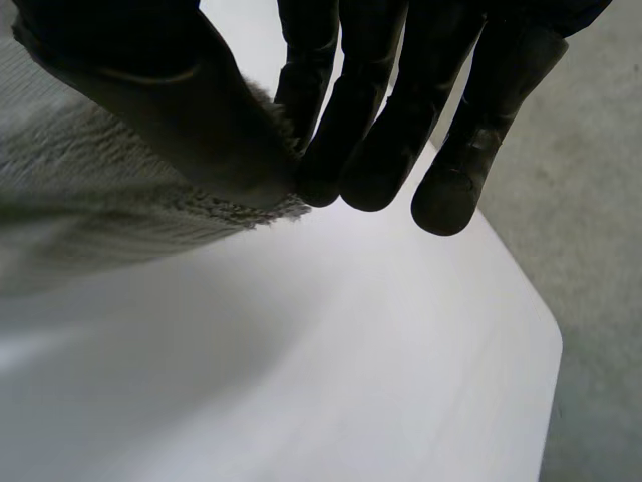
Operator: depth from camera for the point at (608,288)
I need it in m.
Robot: 0.584 m.
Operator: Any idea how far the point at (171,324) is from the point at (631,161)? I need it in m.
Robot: 0.598 m.
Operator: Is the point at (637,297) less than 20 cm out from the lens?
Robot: No.
